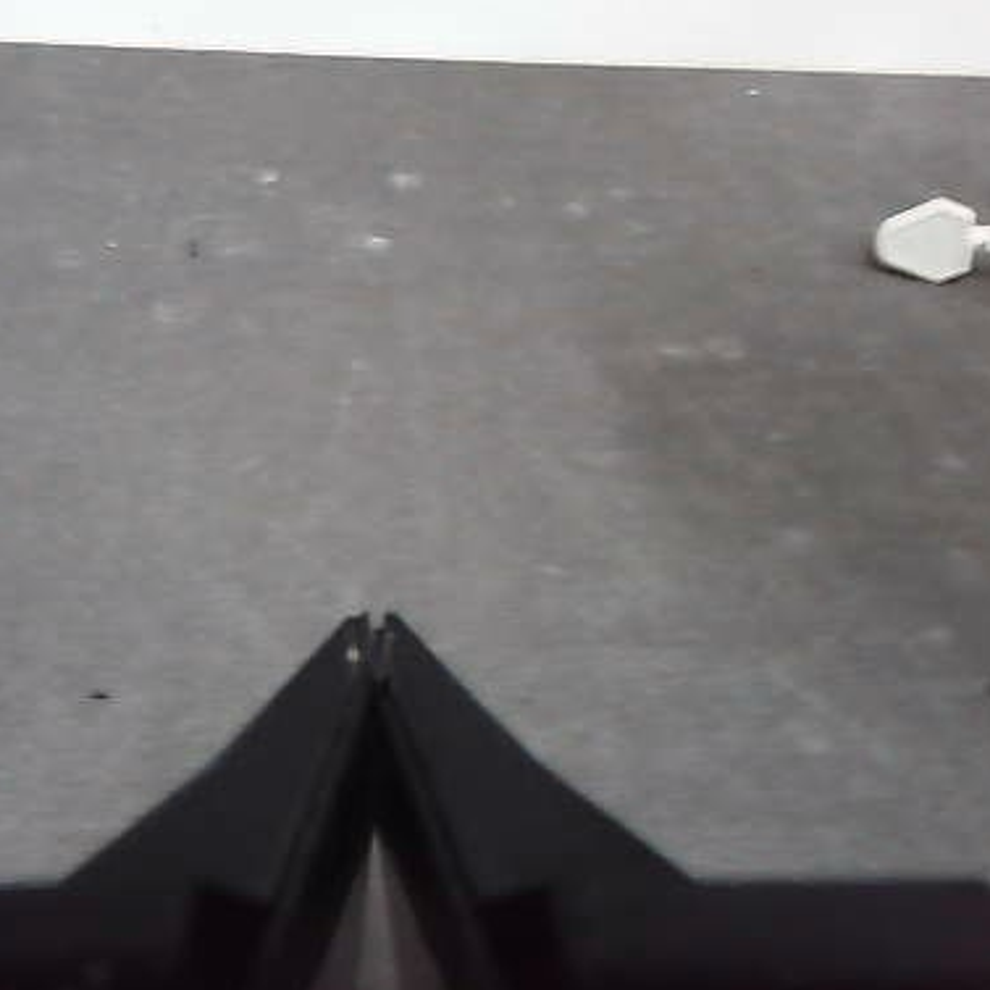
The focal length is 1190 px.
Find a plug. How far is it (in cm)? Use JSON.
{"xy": [925, 240], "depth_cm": 49.6}
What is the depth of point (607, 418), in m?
0.40
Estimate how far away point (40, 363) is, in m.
0.40
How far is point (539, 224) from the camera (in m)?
0.53
